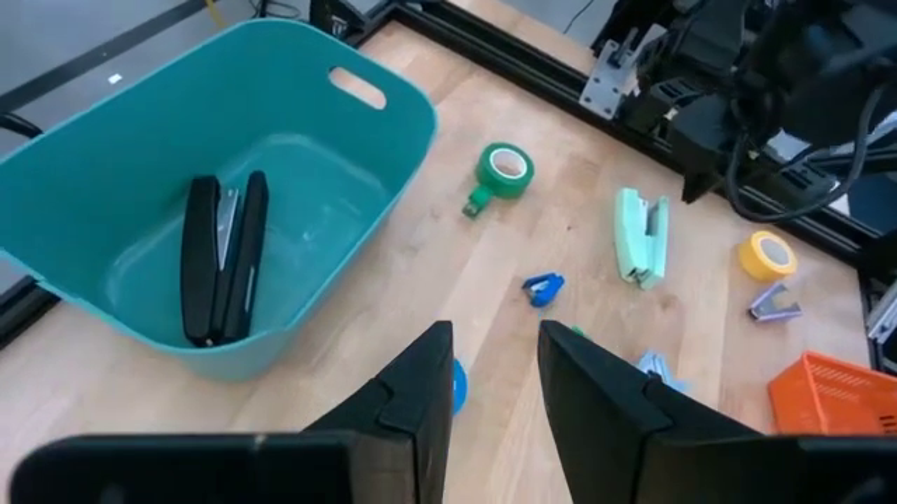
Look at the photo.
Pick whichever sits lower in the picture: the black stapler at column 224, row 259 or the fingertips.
the fingertips
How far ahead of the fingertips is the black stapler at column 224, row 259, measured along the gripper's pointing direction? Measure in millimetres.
235 millimetres
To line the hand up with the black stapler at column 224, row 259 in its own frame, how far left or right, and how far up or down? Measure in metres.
left by 0.189 metres / down by 0.068 metres
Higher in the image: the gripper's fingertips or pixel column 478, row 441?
the gripper's fingertips
